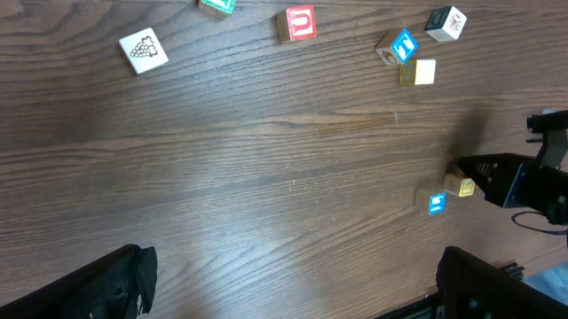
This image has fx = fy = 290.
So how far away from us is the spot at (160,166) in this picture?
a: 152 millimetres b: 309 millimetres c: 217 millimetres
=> b: 309 millimetres
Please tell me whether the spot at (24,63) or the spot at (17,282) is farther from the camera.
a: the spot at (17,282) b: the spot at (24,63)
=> a: the spot at (17,282)
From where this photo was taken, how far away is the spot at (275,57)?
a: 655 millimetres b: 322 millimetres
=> b: 322 millimetres
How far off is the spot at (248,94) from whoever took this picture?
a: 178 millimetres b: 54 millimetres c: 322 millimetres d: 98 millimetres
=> c: 322 millimetres
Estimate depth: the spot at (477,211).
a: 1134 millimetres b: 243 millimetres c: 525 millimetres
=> c: 525 millimetres
